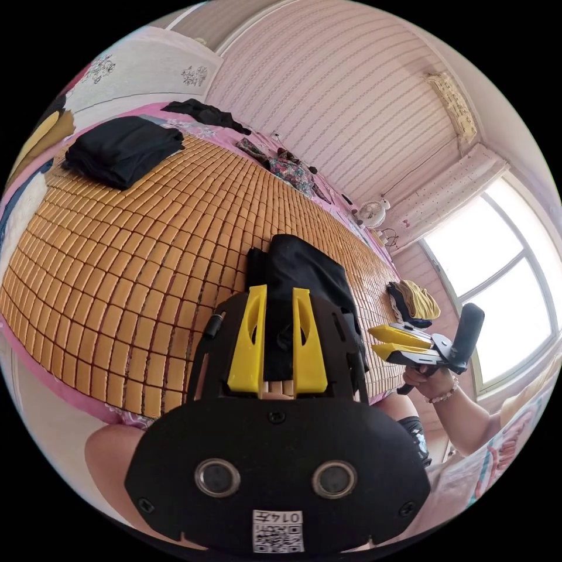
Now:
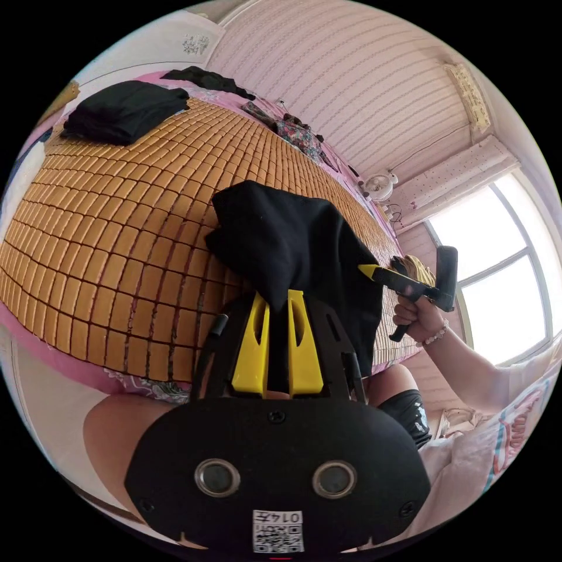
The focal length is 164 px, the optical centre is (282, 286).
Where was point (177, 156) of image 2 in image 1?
[170, 203]
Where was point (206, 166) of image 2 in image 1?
[197, 214]
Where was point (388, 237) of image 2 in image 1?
[383, 262]
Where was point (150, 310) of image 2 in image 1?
[145, 358]
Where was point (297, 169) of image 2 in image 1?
[288, 207]
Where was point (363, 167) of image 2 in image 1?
[356, 194]
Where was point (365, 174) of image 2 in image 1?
[358, 202]
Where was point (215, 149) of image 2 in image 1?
[207, 194]
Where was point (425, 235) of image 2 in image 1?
[421, 255]
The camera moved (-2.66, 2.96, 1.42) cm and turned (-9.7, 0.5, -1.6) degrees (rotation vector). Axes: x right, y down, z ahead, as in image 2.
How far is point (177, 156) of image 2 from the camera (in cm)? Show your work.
Match in image 1: (170, 203)
Lens distortion: too large to triangulate
Depth by eye ≈ 20.8 cm
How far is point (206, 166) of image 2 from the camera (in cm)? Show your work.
Match in image 1: (197, 214)
Lens distortion: too large to triangulate
Depth by eye ≈ 24.0 cm
